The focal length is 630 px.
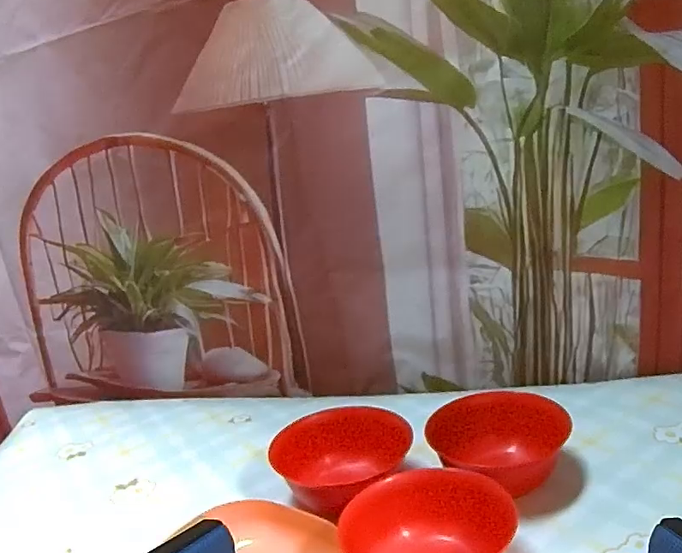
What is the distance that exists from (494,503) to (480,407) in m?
0.142

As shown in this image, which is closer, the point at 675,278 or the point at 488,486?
the point at 488,486

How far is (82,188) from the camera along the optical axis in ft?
2.609

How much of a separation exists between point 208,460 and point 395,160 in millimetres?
369

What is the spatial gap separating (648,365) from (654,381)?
0.175 ft

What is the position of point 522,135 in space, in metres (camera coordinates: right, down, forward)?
(0.185, -0.152, 0.646)

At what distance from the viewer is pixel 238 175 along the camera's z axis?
0.738 m

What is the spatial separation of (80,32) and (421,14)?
425 millimetres

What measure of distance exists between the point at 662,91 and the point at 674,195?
0.377 feet

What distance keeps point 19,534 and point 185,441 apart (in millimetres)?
208

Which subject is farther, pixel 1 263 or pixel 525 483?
pixel 1 263

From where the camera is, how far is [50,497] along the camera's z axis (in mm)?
581

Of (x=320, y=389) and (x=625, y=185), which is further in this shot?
(x=320, y=389)

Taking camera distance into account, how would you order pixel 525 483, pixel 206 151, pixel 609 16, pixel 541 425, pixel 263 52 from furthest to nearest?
pixel 206 151
pixel 263 52
pixel 609 16
pixel 541 425
pixel 525 483

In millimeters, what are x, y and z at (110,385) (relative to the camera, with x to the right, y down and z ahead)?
(-338, 147, 883)

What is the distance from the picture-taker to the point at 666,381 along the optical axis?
618 millimetres

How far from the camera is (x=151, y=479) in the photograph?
1.937ft

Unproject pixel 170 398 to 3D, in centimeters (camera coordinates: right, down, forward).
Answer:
(-24.0, 16.2, 85.9)

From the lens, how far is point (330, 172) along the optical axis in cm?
71.1

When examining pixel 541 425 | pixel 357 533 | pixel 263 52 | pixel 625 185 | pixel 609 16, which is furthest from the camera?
pixel 263 52

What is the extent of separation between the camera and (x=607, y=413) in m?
0.572

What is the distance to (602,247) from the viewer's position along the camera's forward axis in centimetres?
65.5

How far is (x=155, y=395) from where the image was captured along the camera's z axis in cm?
86.5
